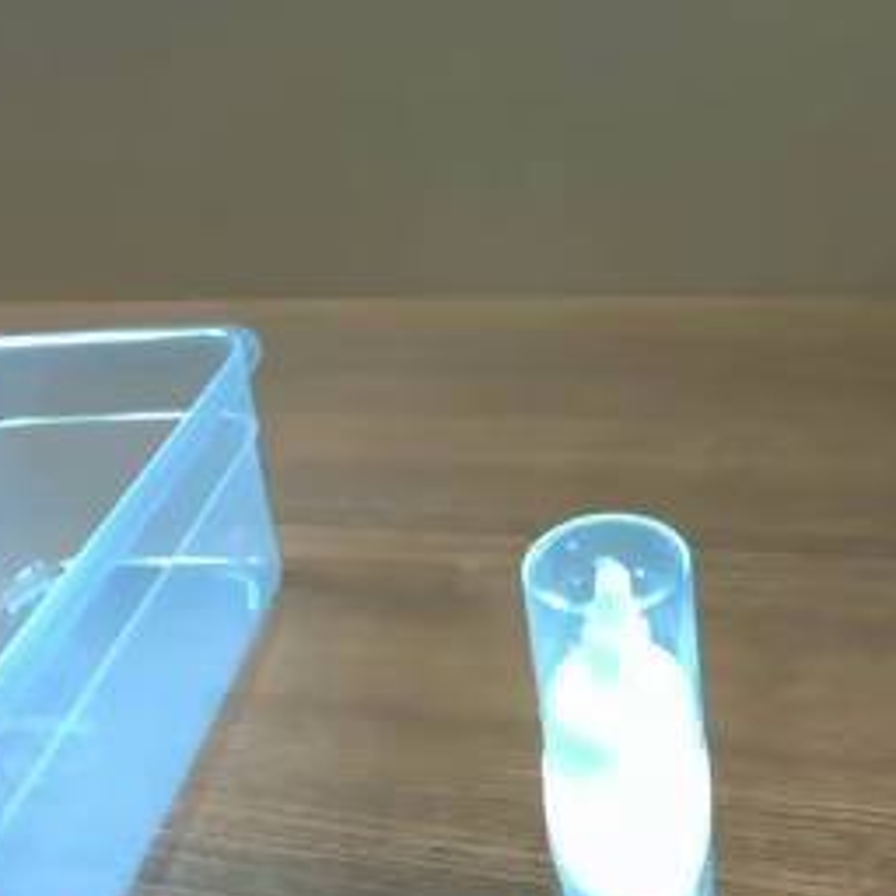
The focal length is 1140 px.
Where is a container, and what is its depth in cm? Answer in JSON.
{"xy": [40, 488], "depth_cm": 42.8}
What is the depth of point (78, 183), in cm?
67.9
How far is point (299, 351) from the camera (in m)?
0.61
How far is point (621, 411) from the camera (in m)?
0.52
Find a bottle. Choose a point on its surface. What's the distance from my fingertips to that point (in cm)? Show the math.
Where the fingertips would meet: at (550, 756), depth ≈ 9.5 cm
Bottle: at (607, 565), depth ≈ 19.3 cm
Ahead = object depth - fingertip depth = 19.3 - 9.5 = 9.8 cm
Right of the fingertips ≈ 0.9 cm
Down from the fingertips ≈ 0.4 cm
Distance = √(ahead² + right² + down²) = √(9.8² + 0.9² + 0.4²) = 9.8 cm
